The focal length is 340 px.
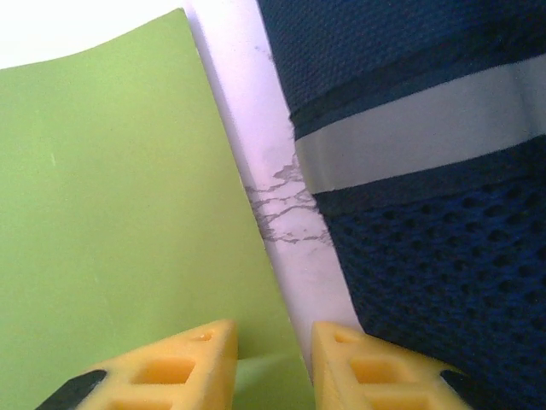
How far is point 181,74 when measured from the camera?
0.323 ft

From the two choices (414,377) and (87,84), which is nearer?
(414,377)

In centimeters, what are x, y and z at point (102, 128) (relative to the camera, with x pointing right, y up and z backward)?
(-5.2, 2.4, -10.3)

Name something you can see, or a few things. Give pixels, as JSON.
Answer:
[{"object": "booklet", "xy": [129, 214]}]

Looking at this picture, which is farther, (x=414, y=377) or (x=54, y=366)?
(x=54, y=366)

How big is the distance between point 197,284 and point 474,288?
0.229ft

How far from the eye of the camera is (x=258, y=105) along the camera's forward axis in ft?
0.31

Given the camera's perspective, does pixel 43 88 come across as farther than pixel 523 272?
Yes

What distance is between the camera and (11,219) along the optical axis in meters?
0.12

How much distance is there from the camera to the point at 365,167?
7.3 centimetres

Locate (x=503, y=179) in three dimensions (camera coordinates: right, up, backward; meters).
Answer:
(0.043, 0.005, -0.062)

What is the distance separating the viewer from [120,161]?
10.2 cm

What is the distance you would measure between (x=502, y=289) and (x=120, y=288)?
0.11 meters

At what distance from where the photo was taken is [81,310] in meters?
0.12

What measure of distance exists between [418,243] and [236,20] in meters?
0.08

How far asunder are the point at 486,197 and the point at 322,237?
4.1 centimetres

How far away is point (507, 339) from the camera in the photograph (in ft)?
0.21

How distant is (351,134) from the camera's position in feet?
0.24
